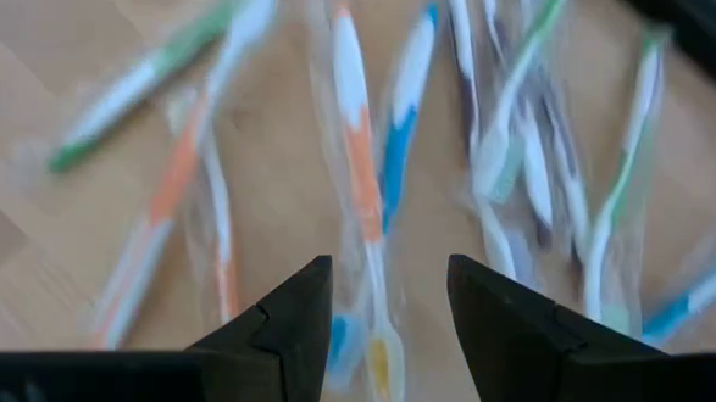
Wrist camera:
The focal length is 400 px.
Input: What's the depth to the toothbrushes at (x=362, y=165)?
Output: 18.1 cm
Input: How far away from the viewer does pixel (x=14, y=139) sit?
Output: 16.3 cm
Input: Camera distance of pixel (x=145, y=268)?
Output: 15.9 cm
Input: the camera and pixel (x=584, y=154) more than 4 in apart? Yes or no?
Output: yes
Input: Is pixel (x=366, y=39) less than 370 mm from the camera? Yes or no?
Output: yes
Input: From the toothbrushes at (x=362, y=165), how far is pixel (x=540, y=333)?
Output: 12.6 cm
